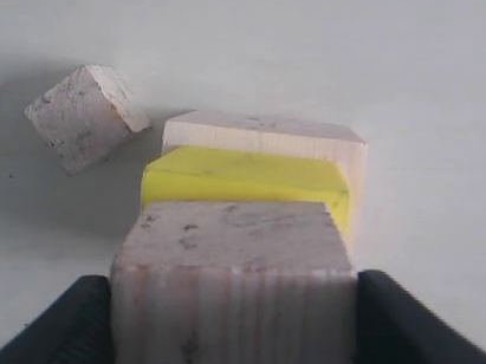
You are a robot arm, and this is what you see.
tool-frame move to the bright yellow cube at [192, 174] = Left by 11 mm, up by 9 mm, forward by 56 mm.
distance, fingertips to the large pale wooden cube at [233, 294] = 17 mm.
